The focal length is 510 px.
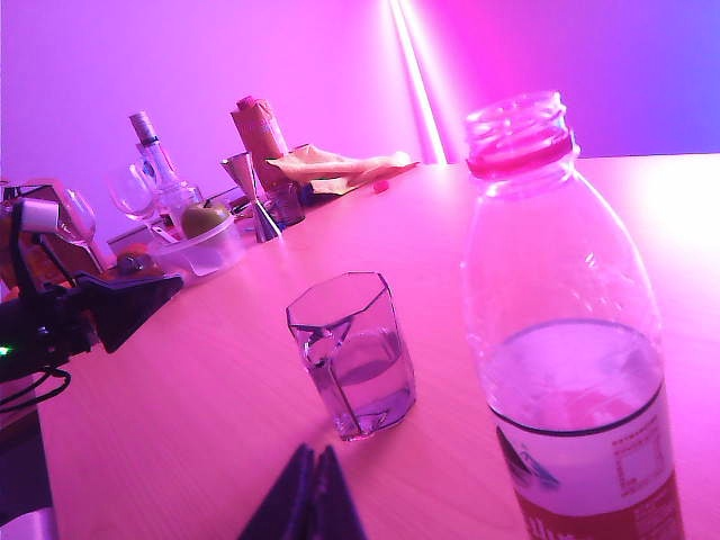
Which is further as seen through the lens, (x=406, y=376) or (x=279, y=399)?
(x=279, y=399)

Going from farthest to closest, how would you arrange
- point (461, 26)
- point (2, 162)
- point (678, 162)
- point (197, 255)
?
point (461, 26), point (2, 162), point (197, 255), point (678, 162)

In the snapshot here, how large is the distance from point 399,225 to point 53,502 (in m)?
0.547

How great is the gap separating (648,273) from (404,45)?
1924mm

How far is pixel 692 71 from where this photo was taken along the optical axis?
161.6cm

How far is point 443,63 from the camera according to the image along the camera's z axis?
216.0cm

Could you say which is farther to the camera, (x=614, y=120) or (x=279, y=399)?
(x=614, y=120)

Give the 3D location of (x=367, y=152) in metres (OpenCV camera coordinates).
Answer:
(0.003, -0.471, 2.075)

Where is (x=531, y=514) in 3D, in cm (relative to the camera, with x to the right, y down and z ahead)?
(6.5, 9.6, 20.1)

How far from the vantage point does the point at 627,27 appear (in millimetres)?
1672

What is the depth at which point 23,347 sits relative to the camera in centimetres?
39.6

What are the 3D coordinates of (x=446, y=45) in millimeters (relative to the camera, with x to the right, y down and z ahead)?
(327, -916, 2112)

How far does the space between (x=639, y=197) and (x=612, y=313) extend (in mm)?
523

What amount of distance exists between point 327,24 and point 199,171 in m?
0.738

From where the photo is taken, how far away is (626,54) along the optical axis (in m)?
1.717

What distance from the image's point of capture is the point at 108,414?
55.1cm

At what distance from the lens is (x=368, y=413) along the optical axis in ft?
1.198

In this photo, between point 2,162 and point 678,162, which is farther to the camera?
point 2,162

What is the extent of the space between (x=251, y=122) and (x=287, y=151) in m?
0.107

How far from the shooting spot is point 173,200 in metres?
0.927

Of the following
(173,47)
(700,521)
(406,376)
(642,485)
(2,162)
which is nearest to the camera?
(642,485)

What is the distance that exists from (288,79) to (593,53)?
1056mm

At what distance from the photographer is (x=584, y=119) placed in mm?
1919
